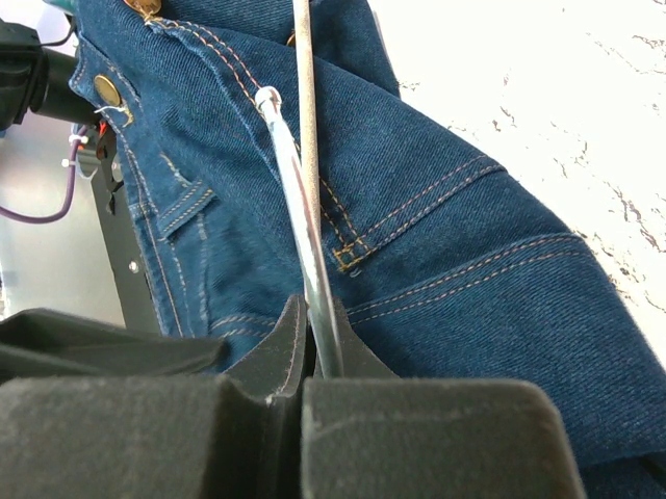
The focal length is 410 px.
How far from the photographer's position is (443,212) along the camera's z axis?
144 millimetres

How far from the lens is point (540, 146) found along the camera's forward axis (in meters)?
0.175

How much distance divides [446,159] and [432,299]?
0.170 feet

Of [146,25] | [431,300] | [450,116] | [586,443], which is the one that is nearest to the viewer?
[586,443]

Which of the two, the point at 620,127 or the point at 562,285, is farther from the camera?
the point at 620,127

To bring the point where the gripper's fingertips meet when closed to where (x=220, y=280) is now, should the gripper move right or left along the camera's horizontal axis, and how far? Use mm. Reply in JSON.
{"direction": "left", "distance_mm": 42}

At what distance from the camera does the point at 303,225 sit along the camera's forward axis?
0.453 feet

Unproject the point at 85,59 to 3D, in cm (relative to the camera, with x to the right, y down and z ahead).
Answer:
(-13.0, -10.0, 21.0)

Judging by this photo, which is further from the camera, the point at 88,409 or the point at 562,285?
the point at 562,285

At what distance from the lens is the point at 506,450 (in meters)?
0.030

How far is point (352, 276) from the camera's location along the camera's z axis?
0.153 meters

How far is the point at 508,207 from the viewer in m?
0.138

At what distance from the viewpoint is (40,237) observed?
1.853 ft

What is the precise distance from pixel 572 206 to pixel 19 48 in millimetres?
423

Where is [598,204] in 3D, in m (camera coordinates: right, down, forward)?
(0.105, -0.019, 0.162)

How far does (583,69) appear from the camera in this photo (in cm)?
16.5

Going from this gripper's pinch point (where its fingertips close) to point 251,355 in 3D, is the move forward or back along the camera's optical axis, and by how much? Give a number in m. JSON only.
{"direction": "back", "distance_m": 0.058}

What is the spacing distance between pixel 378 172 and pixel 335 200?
0.019 m

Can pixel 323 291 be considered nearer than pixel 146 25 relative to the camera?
Yes

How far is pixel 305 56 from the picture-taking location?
16.8cm

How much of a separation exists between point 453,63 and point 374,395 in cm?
20.3

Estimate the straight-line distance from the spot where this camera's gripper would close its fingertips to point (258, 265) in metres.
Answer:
0.034

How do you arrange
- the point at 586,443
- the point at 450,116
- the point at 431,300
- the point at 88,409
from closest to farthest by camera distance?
the point at 88,409 < the point at 586,443 < the point at 431,300 < the point at 450,116

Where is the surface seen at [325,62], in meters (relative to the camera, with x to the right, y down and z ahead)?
(-0.005, -0.081, 0.175)

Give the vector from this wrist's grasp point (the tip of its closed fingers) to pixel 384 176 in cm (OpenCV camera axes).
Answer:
(2.4, -4.8, 0.3)

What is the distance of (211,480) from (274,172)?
5.11 inches

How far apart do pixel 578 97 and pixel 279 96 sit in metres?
0.122
